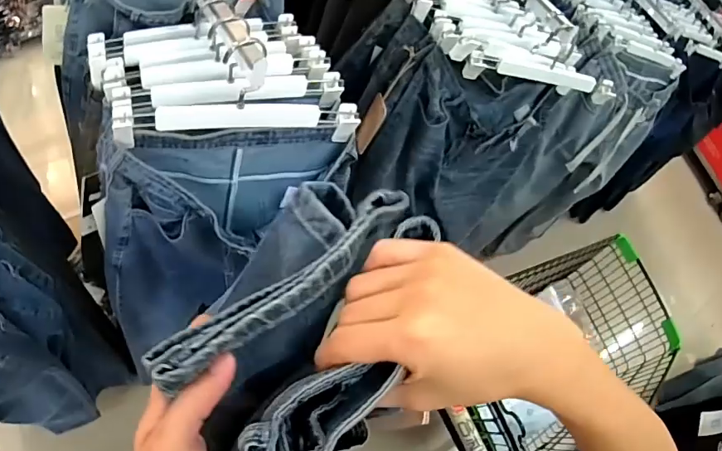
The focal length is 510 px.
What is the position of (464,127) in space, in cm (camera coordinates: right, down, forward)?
(23.0, -21.2, 107.3)

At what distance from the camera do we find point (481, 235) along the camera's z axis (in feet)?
5.876

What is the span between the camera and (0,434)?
1.214 meters

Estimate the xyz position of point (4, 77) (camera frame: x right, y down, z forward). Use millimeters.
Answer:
(-1683, -817, 1984)

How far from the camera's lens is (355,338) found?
252 mm

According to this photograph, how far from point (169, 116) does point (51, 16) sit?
28.3 cm

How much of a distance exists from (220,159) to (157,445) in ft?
1.556

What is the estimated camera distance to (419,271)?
0.262 metres

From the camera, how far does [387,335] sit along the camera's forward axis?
240mm

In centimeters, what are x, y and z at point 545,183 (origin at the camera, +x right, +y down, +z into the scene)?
(57.9, -14.1, 150.9)

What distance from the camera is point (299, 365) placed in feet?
0.975

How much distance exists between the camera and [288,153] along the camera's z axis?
685mm

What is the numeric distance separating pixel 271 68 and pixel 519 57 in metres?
0.445

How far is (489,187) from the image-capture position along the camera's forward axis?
1.228 metres

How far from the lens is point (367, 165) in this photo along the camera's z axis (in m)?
1.104
